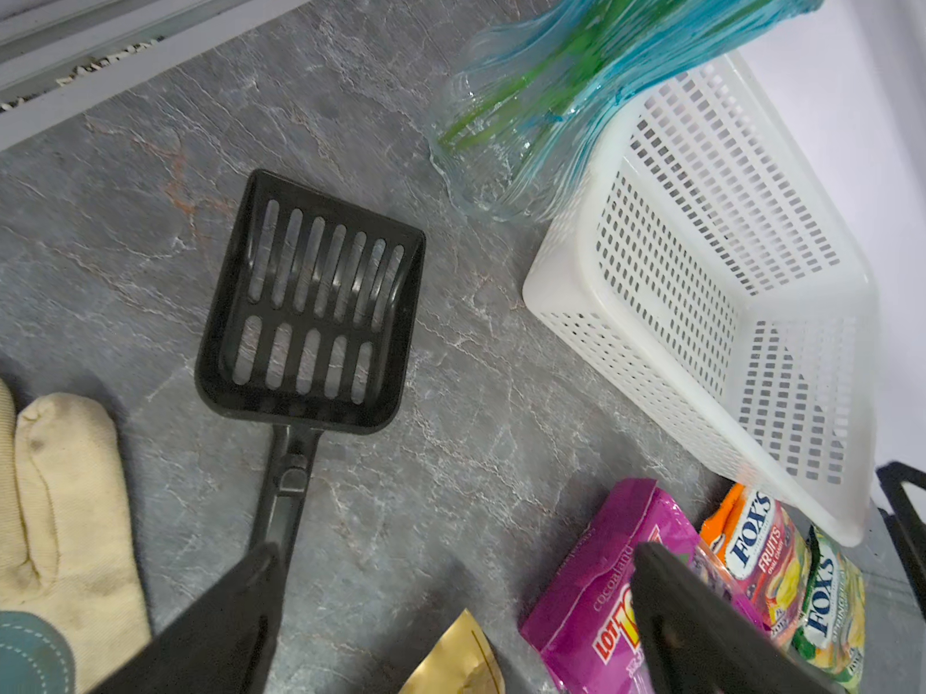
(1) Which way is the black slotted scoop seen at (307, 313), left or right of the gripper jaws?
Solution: left
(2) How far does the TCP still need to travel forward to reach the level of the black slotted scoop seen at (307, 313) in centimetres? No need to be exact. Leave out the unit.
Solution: 14
